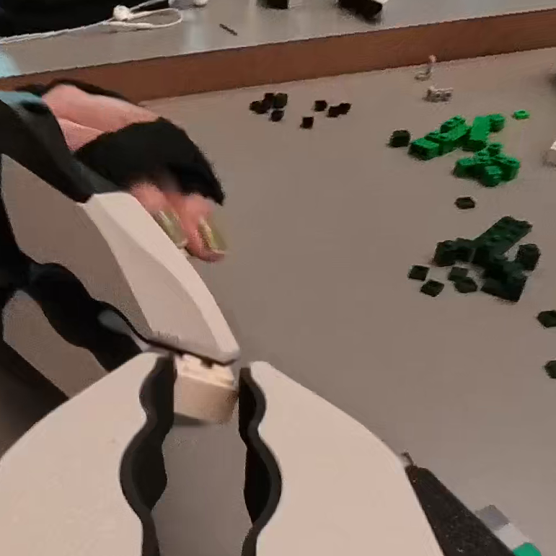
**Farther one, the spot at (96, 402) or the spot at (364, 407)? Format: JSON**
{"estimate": "spot at (364, 407)"}

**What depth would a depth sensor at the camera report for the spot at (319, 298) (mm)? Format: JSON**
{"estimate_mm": 294}

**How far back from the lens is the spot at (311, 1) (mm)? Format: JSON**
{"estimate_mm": 653}

